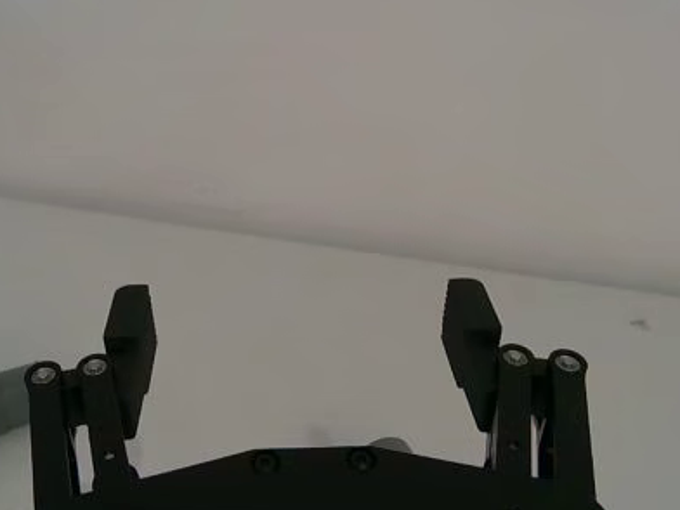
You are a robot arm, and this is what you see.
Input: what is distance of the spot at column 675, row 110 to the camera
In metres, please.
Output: 0.375
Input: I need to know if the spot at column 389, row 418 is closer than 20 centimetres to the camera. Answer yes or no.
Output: No.
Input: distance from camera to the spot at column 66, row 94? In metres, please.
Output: 0.417
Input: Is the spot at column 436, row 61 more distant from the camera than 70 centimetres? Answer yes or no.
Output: No.
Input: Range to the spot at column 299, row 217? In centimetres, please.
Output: 44.6
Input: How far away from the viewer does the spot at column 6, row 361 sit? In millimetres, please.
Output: 328
